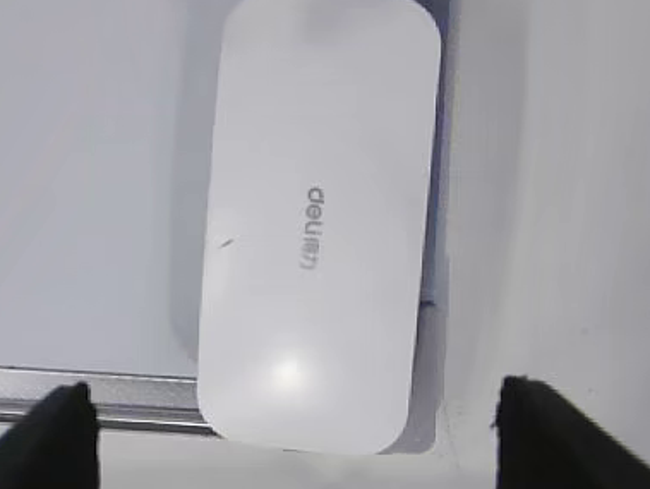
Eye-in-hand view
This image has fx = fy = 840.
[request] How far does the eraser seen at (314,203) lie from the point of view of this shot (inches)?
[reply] 9.2in.
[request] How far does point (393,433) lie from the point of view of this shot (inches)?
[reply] 9.4in.
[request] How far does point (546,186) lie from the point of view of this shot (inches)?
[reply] 10.8in.
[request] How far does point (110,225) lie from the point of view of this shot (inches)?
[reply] 10.7in.
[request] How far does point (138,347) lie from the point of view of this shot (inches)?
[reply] 10.8in.
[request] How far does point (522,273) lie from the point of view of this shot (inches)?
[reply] 10.9in.
